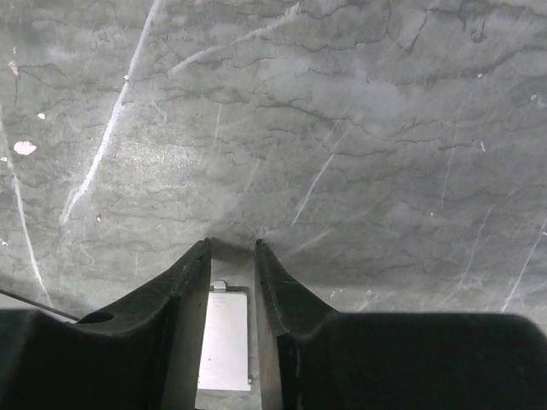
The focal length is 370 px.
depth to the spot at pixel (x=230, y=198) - 142 millimetres
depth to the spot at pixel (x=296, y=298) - 89 millimetres
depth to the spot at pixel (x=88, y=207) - 142 millimetres
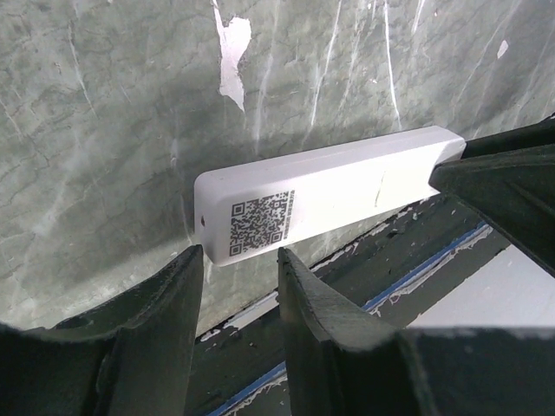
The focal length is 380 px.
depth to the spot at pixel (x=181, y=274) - 108 millimetres
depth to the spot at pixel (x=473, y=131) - 247 millimetres
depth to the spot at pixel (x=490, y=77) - 232 millimetres
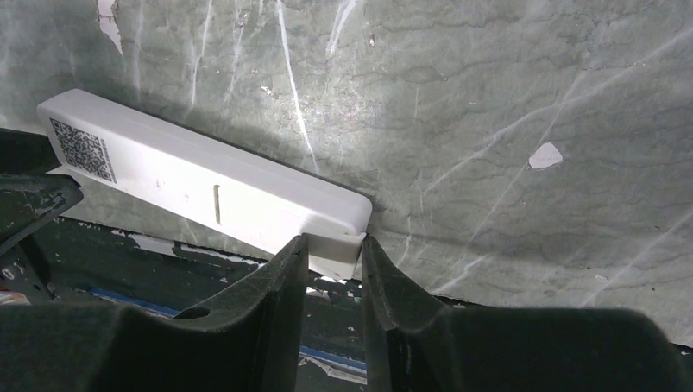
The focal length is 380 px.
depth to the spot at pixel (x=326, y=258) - 153 millimetres
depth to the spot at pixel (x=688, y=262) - 125 millimetres
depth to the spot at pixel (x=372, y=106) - 135 millimetres
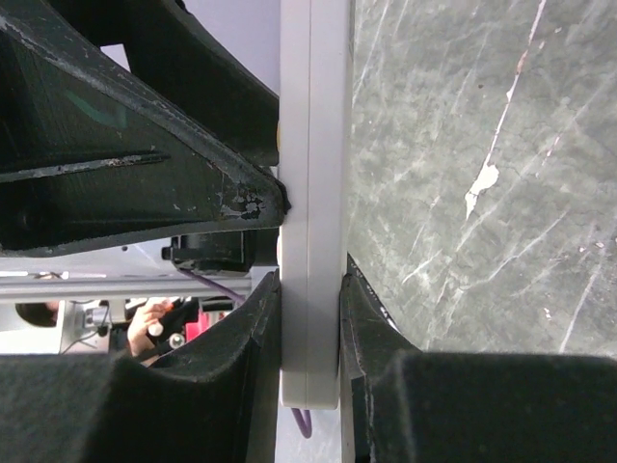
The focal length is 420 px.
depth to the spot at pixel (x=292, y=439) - 534 millimetres
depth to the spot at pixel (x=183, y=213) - 125 millimetres
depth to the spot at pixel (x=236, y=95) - 166 millimetres
